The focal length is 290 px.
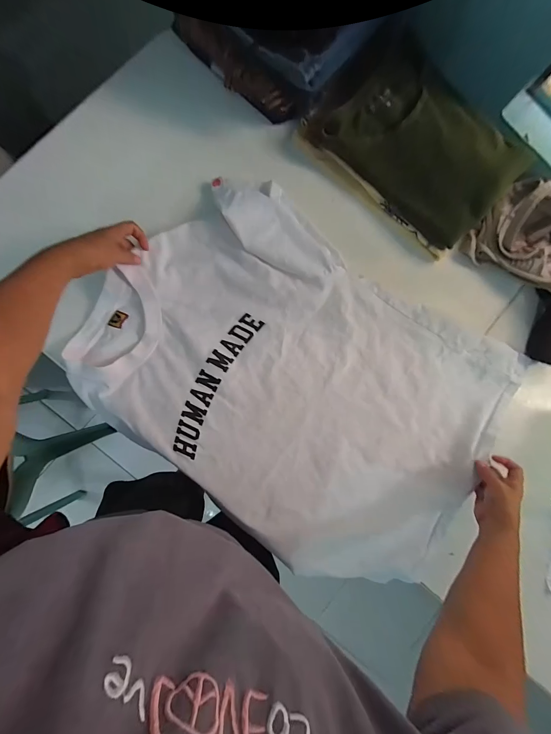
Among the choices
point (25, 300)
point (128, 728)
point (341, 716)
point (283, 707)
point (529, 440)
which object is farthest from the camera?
point (529, 440)

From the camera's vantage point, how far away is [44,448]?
0.774 metres

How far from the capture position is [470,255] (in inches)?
21.04

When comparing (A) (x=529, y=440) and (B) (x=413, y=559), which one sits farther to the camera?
(A) (x=529, y=440)

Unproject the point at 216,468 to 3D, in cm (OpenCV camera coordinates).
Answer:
(-9.7, 16.7, 48.5)

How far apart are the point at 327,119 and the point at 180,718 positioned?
0.696 m

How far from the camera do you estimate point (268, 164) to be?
0.516m

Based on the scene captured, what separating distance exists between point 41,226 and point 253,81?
1.394 ft

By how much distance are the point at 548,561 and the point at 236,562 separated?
616 mm

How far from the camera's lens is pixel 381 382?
528 mm

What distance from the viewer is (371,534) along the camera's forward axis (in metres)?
0.502

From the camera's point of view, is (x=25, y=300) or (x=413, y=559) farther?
(x=413, y=559)

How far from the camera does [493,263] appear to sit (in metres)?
0.530

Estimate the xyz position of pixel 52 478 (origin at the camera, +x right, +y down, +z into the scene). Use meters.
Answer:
(-0.832, 0.416, 1.097)

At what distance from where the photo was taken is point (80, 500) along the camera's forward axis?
101.7 centimetres

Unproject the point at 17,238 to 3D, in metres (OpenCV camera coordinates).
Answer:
(-0.436, -0.217, 0.496)

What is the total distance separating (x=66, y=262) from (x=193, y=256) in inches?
7.37

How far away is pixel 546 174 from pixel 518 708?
749 mm

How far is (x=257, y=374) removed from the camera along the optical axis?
1.649 ft

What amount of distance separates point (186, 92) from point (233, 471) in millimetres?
650

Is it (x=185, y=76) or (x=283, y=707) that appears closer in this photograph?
(x=283, y=707)

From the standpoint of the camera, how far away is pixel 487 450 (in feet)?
1.682

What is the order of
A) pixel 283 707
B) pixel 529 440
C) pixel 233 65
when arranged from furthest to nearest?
pixel 529 440 → pixel 233 65 → pixel 283 707
